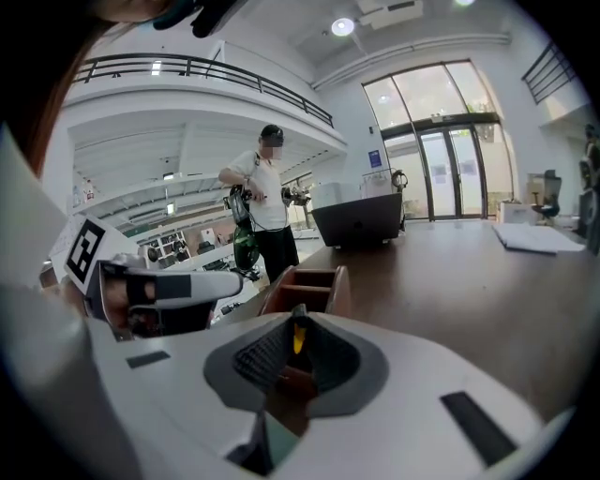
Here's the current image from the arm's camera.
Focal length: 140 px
Operator: Which sits in front relative to the camera, the surface at (367, 203) or the surface at (362, 112)? Answer in a sentence.
Robot: In this photo, of the surface at (367, 203) and the surface at (362, 112), the one closer to the camera is the surface at (367, 203).
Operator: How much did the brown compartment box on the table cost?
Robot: Can't tell from the photo.
Operator: Let me know the depth of the point at (268, 211). Answer in a sentence.
Robot: The point at (268, 211) is at a depth of 935 millimeters.
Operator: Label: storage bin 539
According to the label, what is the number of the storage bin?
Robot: The storage bin is number 539.
Operator: I want the one farther from the camera, the surface at (228, 153) or the surface at (407, 272). Answer in a sentence.
Robot: Of the surface at (228, 153) and the surface at (407, 272), the one sitting further away is the surface at (228, 153).
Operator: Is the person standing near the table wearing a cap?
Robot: Yes, a dark cap.
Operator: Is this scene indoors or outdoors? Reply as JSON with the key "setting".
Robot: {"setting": "indoors"}
Operator: nearer the camera? the surface at (254, 125) or the point at (361, 217)
Answer in a sentence.
Robot: Looking at the surface at (254, 125) and the point at (361, 217), the camera sits closer to the point at (361, 217).
